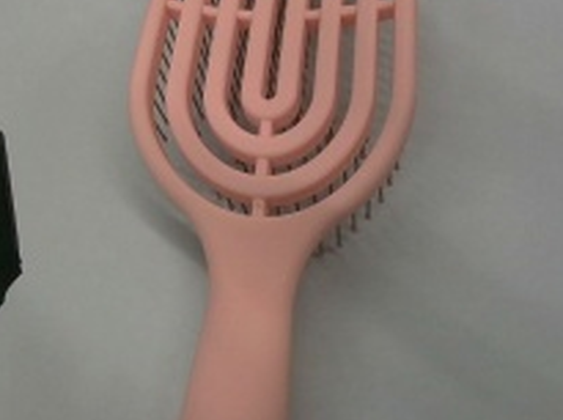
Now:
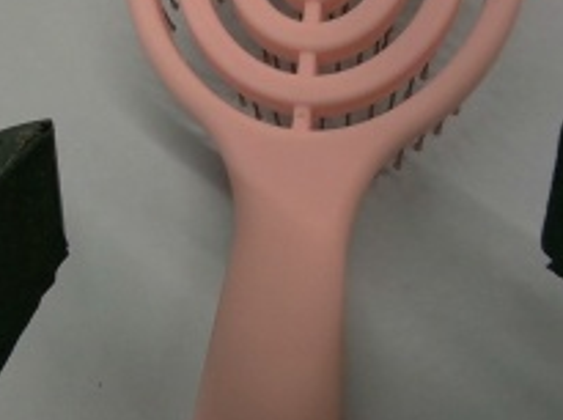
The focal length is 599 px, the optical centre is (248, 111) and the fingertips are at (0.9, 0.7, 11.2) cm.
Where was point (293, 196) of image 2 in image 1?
[250, 265]
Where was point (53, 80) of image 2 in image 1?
[68, 179]
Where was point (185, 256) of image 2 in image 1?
[173, 320]
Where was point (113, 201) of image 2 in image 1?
[115, 276]
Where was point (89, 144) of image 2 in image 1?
[97, 230]
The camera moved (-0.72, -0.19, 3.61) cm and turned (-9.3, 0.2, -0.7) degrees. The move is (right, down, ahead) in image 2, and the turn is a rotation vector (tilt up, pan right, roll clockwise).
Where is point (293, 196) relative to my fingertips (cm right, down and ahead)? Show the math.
Same point in image 1: (250, 265)
Lens distortion: small
With the camera's turn undone = (250, 265) rotated by (9.3, -0.2, 0.7) degrees = (247, 165)
Parallax in x = 247 - 293 = -46 px
Pixels from centre = 247 - 248 = -1 px
Depth = (focal length × move right - pixels from centre × move ahead) / parallax = (599 × (-0.72) - (-1) × 3.61) / (-46) = (-431.28 - (-3.61)) / (-46) = -427.67 / (-46) = 9.3 cm
Right of the camera = (x - centre x) × depth / focal length = (293 - 248) × 9.3 / 599 = 0.7 cm
Down from the camera = (y - centre y) × depth / focal length = (196 - 111) × 9.3 / 599 = 1.3 cm
From the fingertips = (right, down, depth) - fingertips = (0.7, 1.3, 9.3) - (0.9, 0.7, 11.2) = (-0.2, 0.6, -1.9) cm
Between the fingers? yes
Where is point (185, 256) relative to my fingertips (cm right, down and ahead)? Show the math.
Same point in image 1: (173, 320)
Lens distortion: small
With the camera's turn undone = (173, 320) rotated by (9.3, -0.2, 0.7) degrees = (172, 215)
Parallax in y = 215 - 256 = -41 px
Pixels from centre = 215 - 111 = 104 px
Depth = (focal length × move down - pixels from centre × move ahead) / parallax = (599 × (-0.19) - 104 × 3.61) / (-41) = (-113.81 - 375.44) / (-41) = -489.25 / (-41) = 11.9 cm
Right of the camera = (x - centre x) × depth / focal length = (185 - 248) × 11.9 / 599 = -1.3 cm
Down from the camera = (y - centre y) × depth / focal length = (256 - 111) × 11.9 / 599 = 2.9 cm
From the fingertips = (right, down, depth) - fingertips = (-1.3, 2.9, 11.9) - (0.9, 0.7, 11.2) = (-2.2, 2.2, 0.7) cm
Between the fingers? no
